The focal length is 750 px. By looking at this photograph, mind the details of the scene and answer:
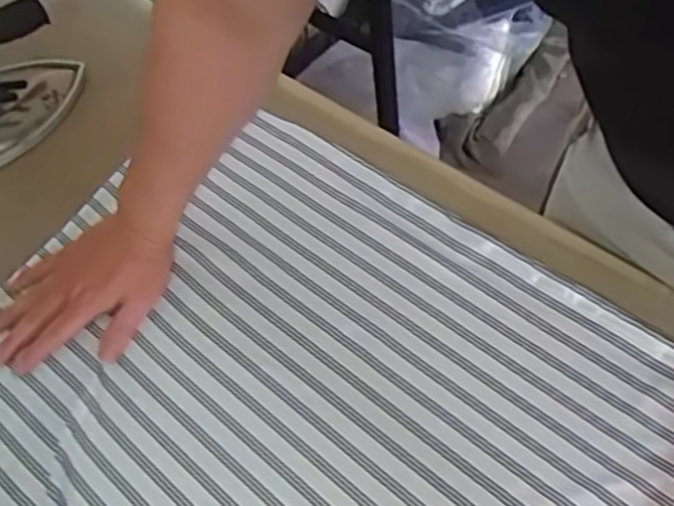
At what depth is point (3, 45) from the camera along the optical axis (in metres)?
0.770

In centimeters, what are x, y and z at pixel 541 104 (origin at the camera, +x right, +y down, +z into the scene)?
(48.0, -34.9, 177.5)

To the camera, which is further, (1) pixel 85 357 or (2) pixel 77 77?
(2) pixel 77 77

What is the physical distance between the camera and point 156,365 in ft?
2.130

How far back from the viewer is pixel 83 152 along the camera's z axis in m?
0.858

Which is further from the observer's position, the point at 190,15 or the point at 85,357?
the point at 85,357

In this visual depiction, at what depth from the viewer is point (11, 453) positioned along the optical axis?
0.595 m

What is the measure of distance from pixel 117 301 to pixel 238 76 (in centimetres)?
23.0

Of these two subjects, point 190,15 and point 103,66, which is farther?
point 103,66

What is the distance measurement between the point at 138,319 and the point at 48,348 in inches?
3.14

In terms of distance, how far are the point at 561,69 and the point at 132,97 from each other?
121.0cm

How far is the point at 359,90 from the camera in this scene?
1.653 meters

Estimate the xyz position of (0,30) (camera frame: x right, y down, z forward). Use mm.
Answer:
(-343, -226, 768)

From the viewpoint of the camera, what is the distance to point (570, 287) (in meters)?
0.612

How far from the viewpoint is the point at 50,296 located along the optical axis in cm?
65.4

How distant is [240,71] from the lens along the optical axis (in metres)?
0.538

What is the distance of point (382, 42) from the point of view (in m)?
1.289

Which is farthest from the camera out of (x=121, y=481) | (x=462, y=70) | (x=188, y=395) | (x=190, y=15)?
(x=462, y=70)

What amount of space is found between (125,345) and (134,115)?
0.381 m

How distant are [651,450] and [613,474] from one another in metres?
0.039

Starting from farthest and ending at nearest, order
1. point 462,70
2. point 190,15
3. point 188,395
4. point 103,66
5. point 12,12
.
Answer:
point 462,70
point 103,66
point 12,12
point 188,395
point 190,15

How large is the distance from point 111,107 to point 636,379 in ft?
2.086

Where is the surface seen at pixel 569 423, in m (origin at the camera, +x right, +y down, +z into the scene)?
(0.183, 0.134, 0.587)
